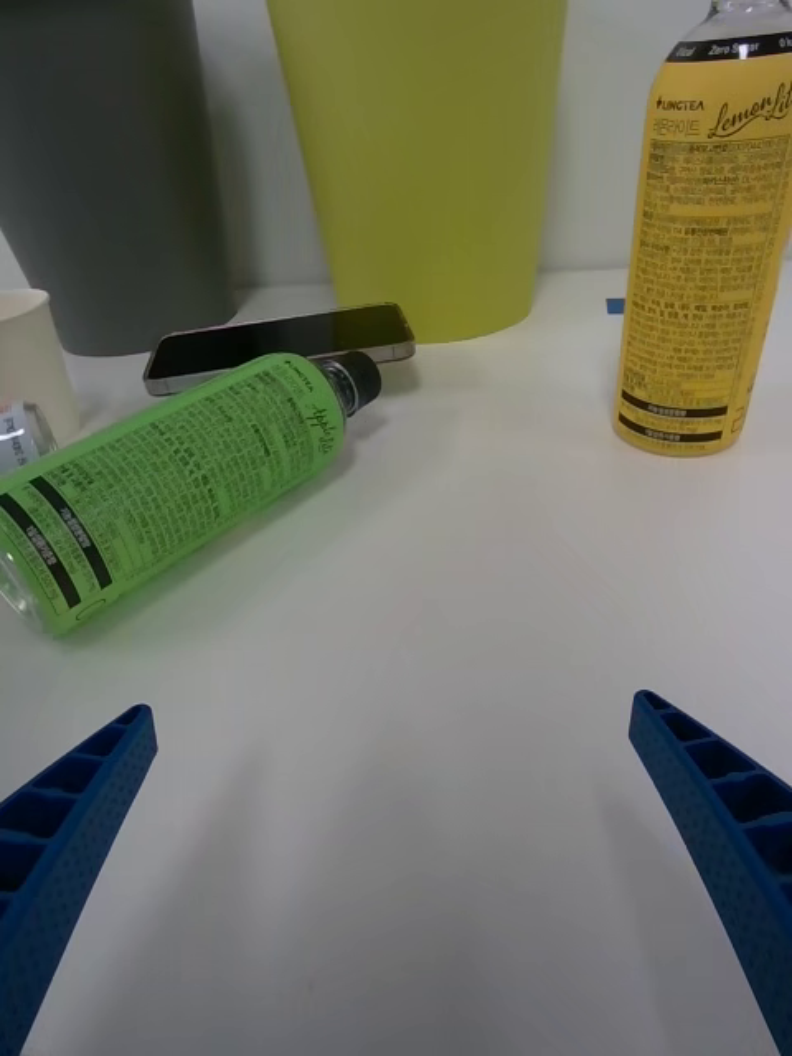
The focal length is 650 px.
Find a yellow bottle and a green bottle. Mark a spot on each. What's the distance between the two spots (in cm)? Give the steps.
Yellow bottle: at (700, 248), depth ≈ 26.3 cm
Green bottle: at (182, 485), depth ≈ 25.8 cm
Gap in the image plane ≈ 23.2 cm
Depth gap = 26.3 − 25.8 = 0.5 cm
Distance = √(gap in the image plane² + depth gap²) = √(23.2² + 0.5²) = 23.2 cm
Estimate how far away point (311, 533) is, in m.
0.299
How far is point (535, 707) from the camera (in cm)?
21.0
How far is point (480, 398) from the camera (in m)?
0.396
